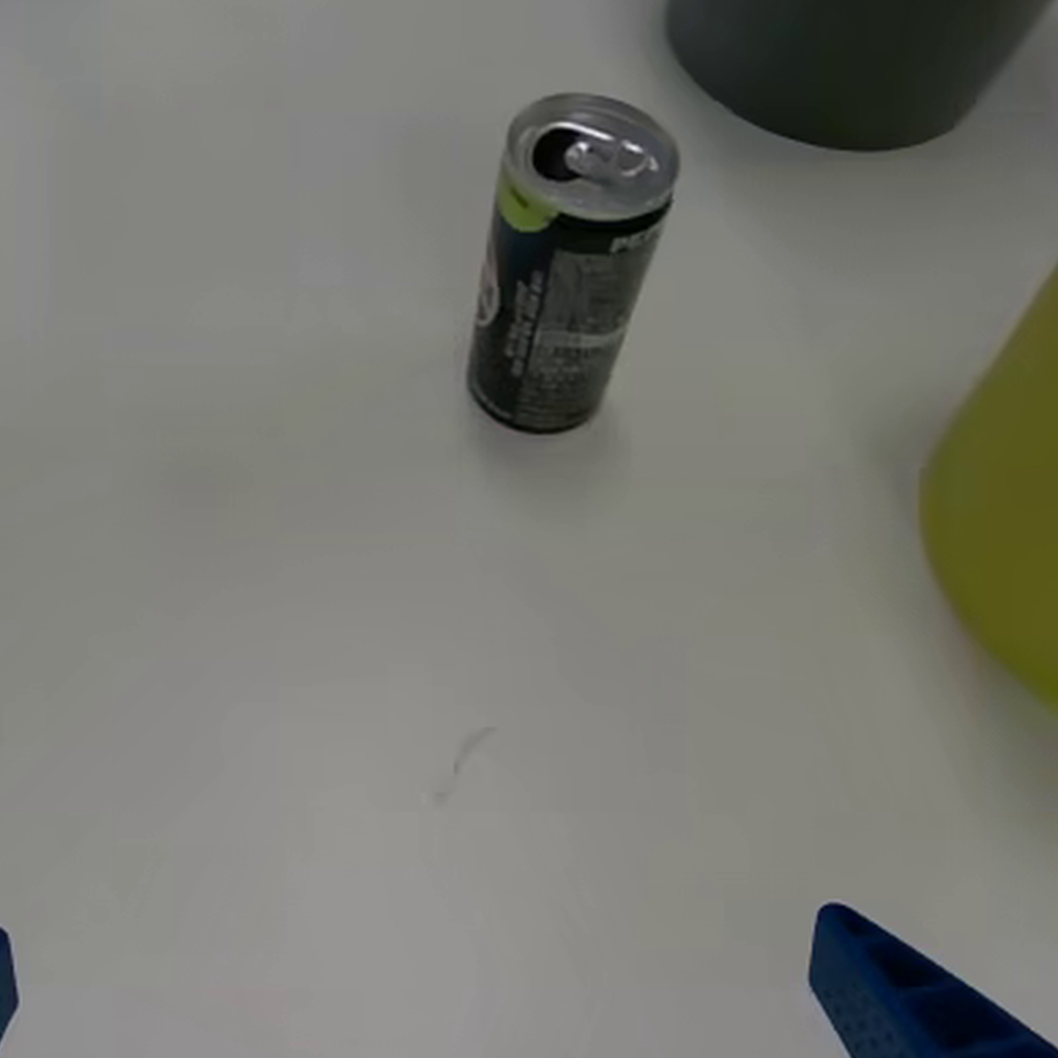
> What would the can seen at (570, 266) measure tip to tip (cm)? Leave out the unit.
11.1
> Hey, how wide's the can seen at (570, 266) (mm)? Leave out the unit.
49
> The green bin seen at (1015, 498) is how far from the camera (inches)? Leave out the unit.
12.9
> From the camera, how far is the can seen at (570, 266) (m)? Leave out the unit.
0.317
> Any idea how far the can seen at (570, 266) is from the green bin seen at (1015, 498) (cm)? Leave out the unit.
15.5
